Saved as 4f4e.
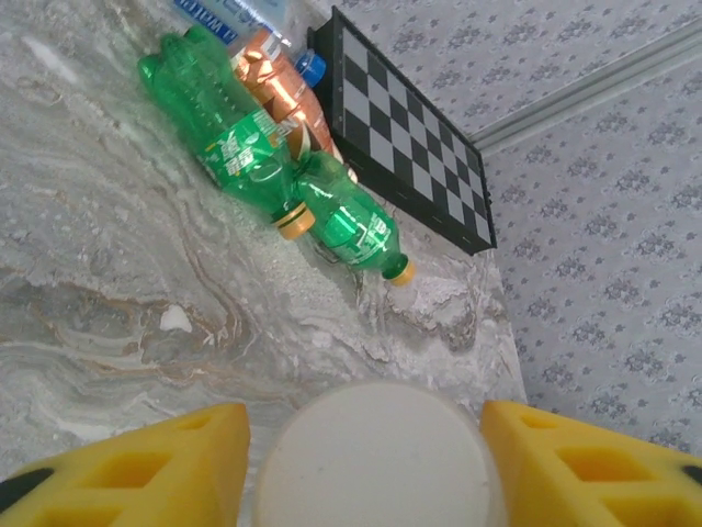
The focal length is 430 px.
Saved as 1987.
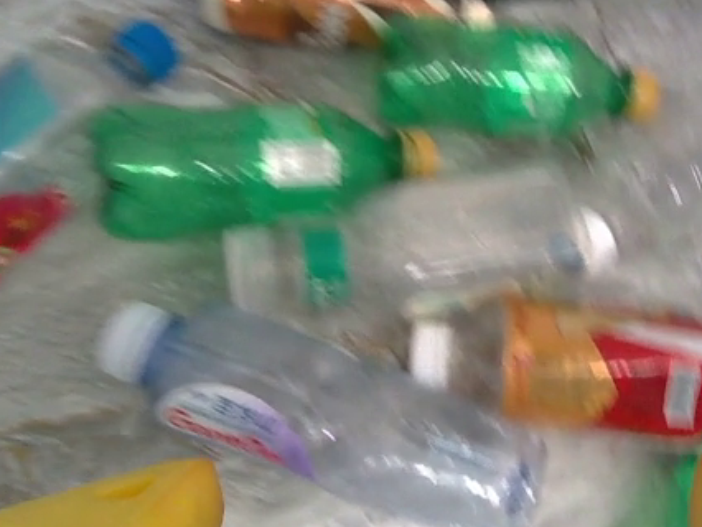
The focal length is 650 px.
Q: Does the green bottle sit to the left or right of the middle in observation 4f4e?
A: Left.
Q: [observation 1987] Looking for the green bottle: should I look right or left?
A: Left.
